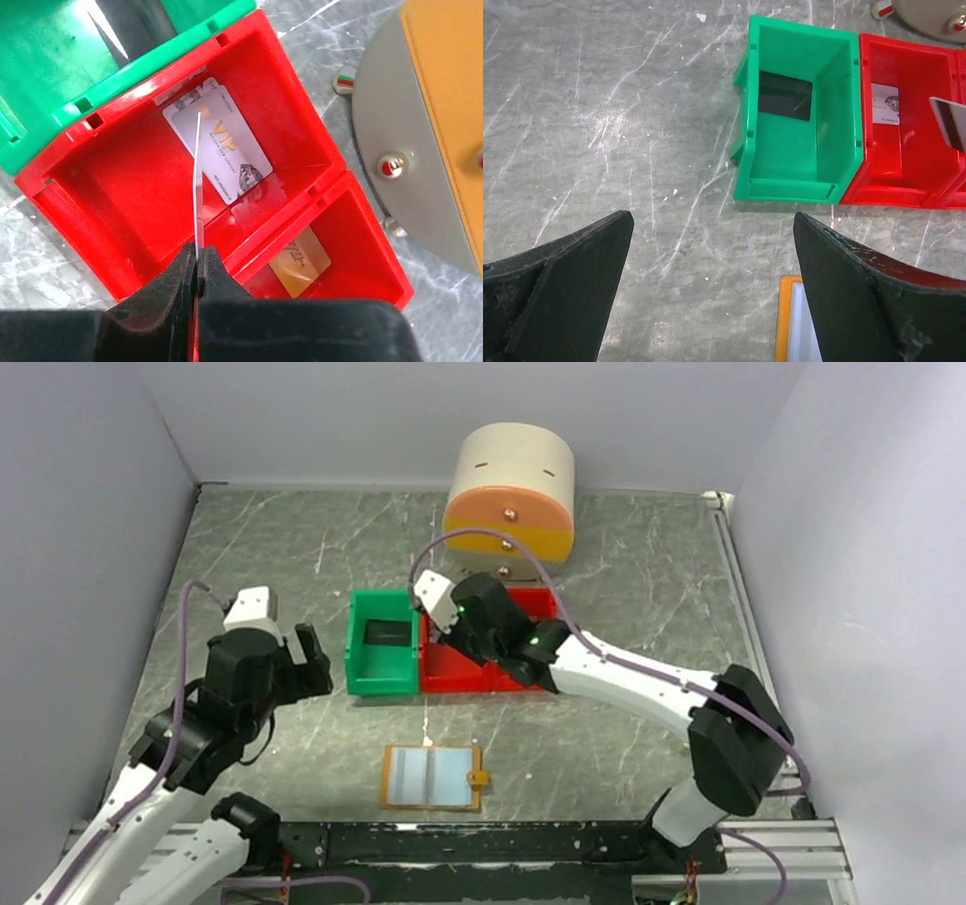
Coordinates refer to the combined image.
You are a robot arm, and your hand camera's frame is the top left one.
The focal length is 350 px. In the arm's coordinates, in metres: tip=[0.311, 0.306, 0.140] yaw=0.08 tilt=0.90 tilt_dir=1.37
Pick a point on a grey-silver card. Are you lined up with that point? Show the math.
Grey-silver card: pixel (221, 154)
Going straight down, the gripper lands at: (154, 224)
Offset right in the picture ≈ 0.055 m
Offset up in the picture ≈ 0.057 m
Picture right, in the arm's axes = (cos(yaw), sin(yaw)) = (cos(0.08), sin(0.08)) = (0.997, 0.080)
Picture up, in the arm's axes = (-sin(yaw), cos(yaw)) = (-0.080, 0.997)
Move = offset right · picture right + offset up · picture up = 0.055 · (0.997, 0.080) + 0.057 · (-0.080, 0.997) = (0.050, 0.061) m
New position = tip + move = (0.311, 0.306) + (0.050, 0.061) = (0.361, 0.367) m
Length of the move = √(0.050² + 0.061²) = 0.079 m
Lined up (within 0.02 m)? 0.079 ≥ 0.02, so no
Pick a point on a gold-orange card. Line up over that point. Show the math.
Gold-orange card: pixel (299, 261)
Going straight down, the gripper lands at: (154, 224)
Offset right in the picture ≈ 0.130 m
Offset up in the picture ≈ -0.037 m
Picture right, in the arm's axes = (cos(yaw), sin(yaw)) = (cos(0.08), sin(0.08)) = (0.997, 0.080)
Picture up, in the arm's axes = (-sin(yaw), cos(yaw)) = (-0.080, 0.997)
Move = offset right · picture right + offset up · picture up = 0.130 · (0.997, 0.080) + (-0.037) · (-0.080, 0.997) = (0.133, -0.026) m
New position = tip + move = (0.311, 0.306) + (0.133, -0.026) = (0.444, 0.280) m
Length of the move = √(0.133² + (-0.026)²) = 0.136 m
Already lined up (within 0.02 m)? 0.136 ≥ 0.02, so no
